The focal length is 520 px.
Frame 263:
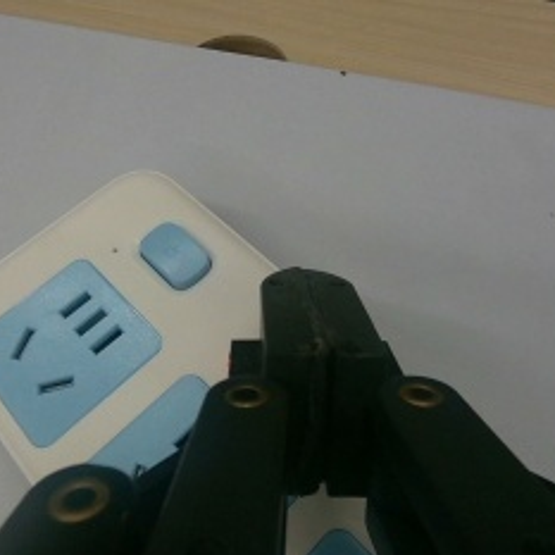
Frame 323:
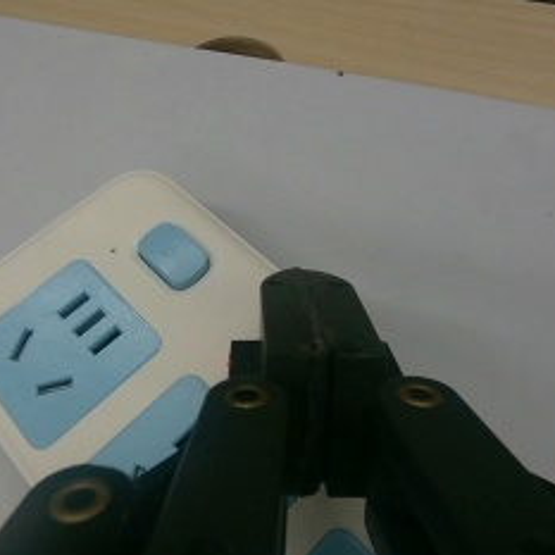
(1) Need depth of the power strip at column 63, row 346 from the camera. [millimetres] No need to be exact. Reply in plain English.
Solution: Around 117 mm.
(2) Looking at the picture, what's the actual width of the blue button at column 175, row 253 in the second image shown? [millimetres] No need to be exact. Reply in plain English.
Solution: Approximately 12 mm.
